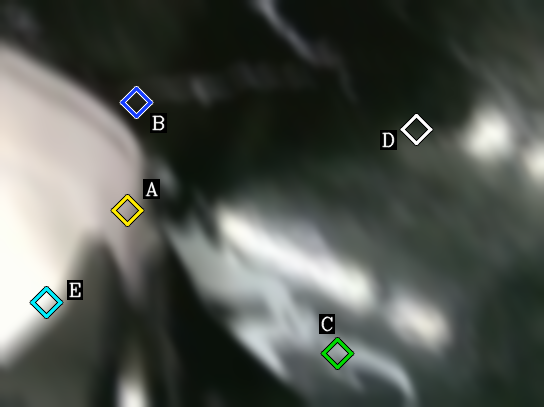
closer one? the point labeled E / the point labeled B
The point labeled B.
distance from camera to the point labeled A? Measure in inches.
Around 5.9 in.
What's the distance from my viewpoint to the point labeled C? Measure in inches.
Around 6.6 in.
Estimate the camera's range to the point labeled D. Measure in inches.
Around 5.3 in.
